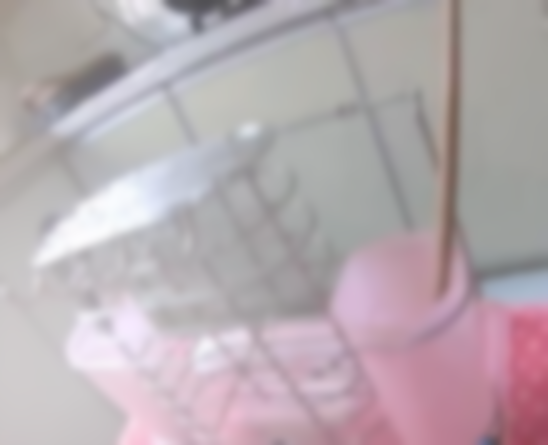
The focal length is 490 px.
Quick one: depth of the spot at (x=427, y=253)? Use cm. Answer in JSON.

{"answer_cm": 20.5}

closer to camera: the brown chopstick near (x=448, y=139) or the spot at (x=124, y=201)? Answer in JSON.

{"answer": "brown chopstick near (x=448, y=139)"}

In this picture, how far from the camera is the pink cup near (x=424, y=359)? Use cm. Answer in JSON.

{"answer_cm": 18.3}

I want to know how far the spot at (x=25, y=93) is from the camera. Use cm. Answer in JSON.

{"answer_cm": 115.6}

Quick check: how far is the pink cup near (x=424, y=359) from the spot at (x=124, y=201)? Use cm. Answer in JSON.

{"answer_cm": 14.7}

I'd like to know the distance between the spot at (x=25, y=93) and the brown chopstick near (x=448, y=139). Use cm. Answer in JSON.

{"answer_cm": 127.1}

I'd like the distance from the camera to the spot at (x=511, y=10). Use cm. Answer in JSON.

{"answer_cm": 76.9}

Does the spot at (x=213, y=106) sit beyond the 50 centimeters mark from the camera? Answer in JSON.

{"answer": true}

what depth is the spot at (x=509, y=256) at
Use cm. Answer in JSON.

{"answer_cm": 104.5}

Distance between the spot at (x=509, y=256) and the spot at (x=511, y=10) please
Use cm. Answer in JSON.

{"answer_cm": 57.7}

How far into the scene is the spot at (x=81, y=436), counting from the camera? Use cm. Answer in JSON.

{"answer_cm": 101.3}

